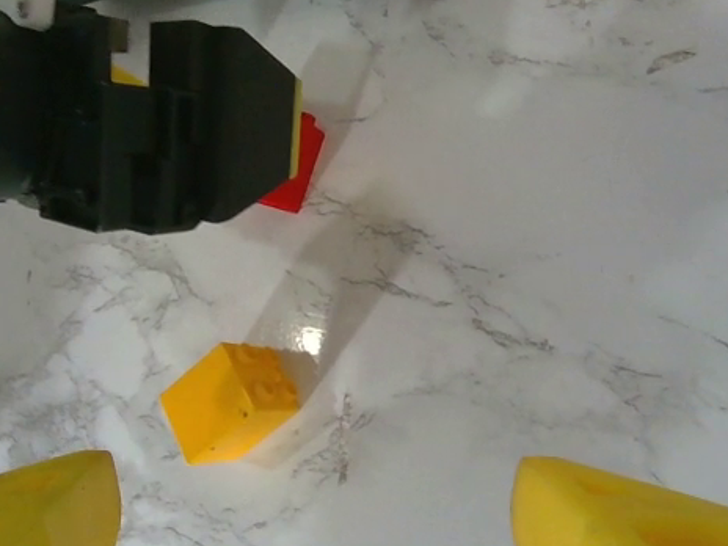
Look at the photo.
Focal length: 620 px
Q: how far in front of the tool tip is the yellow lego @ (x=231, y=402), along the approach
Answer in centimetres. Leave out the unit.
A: 11.7
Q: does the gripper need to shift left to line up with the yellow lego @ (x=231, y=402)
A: Yes.
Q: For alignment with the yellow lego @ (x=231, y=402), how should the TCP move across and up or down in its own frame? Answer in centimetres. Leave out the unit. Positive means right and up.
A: (-3.2, -7.8)
